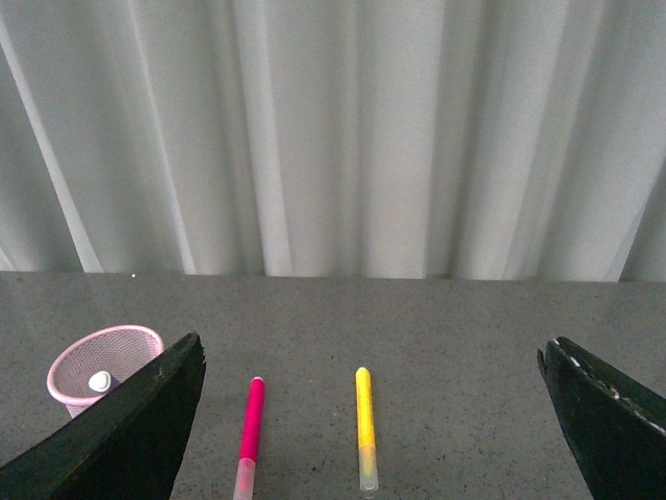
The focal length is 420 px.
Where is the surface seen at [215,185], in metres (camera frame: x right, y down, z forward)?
(-0.170, -0.100, 0.600)

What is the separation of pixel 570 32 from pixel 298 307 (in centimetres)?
47.3

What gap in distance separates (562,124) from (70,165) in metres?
0.669

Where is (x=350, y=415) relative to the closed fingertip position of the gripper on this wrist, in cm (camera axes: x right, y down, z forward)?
(0.9, 14.1, 32.2)

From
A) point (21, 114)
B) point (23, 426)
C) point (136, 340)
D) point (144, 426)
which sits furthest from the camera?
point (21, 114)

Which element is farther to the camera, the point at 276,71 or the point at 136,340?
the point at 276,71

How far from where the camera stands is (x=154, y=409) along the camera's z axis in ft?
0.254

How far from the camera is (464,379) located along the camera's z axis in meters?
0.460

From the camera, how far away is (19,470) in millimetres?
60

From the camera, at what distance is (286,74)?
1.616ft

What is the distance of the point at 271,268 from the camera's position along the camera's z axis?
0.652 metres

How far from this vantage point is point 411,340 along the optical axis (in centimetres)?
52.0

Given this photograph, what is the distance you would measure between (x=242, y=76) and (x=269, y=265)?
275 mm

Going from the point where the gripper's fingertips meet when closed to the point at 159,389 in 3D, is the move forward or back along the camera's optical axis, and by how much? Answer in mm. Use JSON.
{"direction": "back", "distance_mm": 22}

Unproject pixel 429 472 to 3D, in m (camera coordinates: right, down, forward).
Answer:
(0.086, 0.194, 0.367)

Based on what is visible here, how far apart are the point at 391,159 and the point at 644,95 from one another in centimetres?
31.4

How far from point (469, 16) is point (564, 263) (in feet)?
1.294

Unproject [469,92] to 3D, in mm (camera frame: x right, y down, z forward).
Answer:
(178, -212, 537)

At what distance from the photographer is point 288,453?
0.385m

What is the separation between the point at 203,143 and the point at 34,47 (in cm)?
21.8

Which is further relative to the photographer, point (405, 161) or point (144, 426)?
point (405, 161)

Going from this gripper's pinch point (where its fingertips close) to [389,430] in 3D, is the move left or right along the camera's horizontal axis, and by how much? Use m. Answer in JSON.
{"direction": "right", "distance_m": 0.048}

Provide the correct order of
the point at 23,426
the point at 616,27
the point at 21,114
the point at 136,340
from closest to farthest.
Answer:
the point at 136,340, the point at 23,426, the point at 616,27, the point at 21,114

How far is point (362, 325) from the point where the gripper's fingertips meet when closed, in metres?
0.453

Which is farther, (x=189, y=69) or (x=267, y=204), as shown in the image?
(x=267, y=204)

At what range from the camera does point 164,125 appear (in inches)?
20.66

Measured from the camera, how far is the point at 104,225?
636mm
